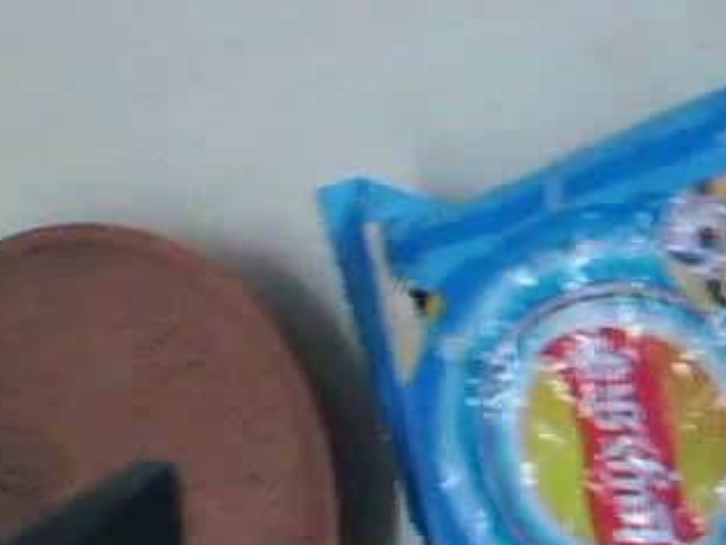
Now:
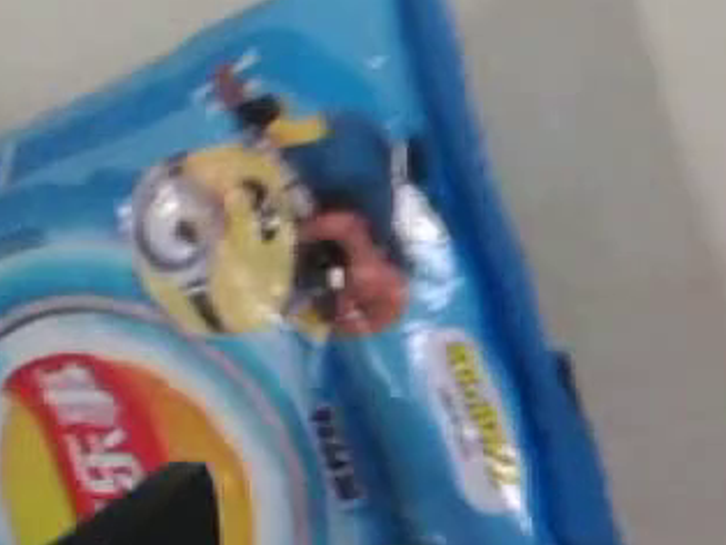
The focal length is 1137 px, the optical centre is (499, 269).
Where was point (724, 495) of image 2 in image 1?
out of view
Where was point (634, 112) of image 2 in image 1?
out of view
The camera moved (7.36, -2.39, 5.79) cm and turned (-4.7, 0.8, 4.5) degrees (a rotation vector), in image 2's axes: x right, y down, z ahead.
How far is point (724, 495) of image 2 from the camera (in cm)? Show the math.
In image 1: out of view, so can't triangulate
Estimated depth ≈ 16.2 cm
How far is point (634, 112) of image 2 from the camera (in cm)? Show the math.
In image 1: out of view, so can't triangulate
Estimated depth ≈ 16.4 cm
